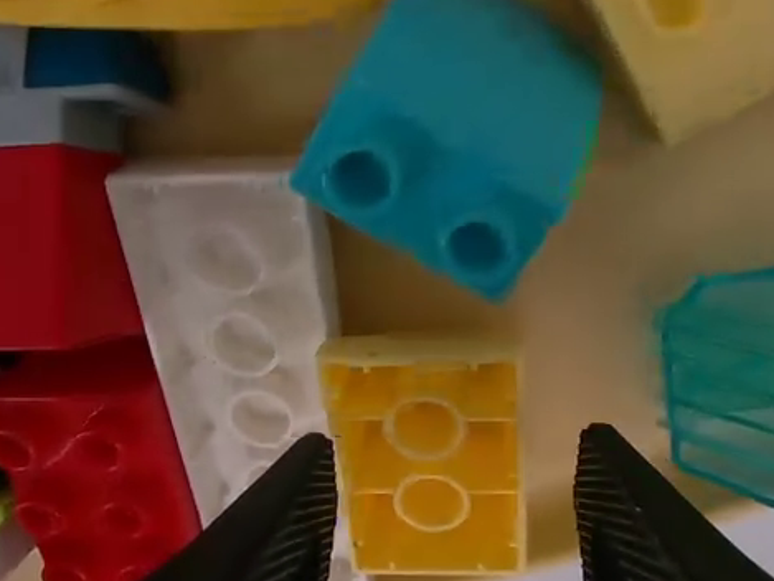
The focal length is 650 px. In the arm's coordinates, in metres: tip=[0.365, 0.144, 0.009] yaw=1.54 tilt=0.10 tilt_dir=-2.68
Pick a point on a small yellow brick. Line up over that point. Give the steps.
Small yellow brick: at (428, 464)
Spot straight below the gripper: (461, 413)
Error right in the picture ≈ -0.006 m
Error up in the picture ≈ -0.010 m
Picture right, in the arm's axes = (cos(yaw), sin(yaw)) = (cos(1.54), sin(1.54)) = (0.031, 1.000)
Picture up, in the arm's axes = (-sin(yaw), cos(yaw)) = (-1.000, 0.031)
Move = error right × picture right + error up × picture up = -0.006 × (0.031, 1.000) + (-0.010) × (-1.000, 0.031) = (0.010, -0.006) m
Goal = tip + move = (0.365, 0.144) + (0.010, -0.006) = (0.375, 0.138) m
Length of the move = √(0.010² + (-0.006)²) = 0.012 m
Lined up before the move (within 0.02 m)? 0.012 < 0.02, so yes
